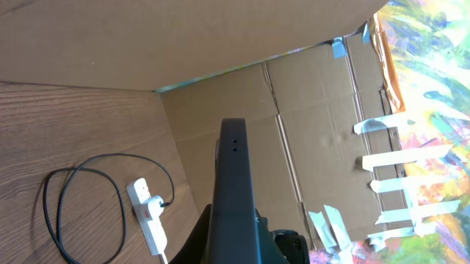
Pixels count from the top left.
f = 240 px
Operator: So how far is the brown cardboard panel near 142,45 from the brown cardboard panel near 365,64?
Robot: about 79.5 cm
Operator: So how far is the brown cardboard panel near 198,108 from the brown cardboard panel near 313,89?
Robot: about 45.8 cm
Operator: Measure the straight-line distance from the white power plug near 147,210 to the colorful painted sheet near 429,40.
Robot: about 107.9 cm
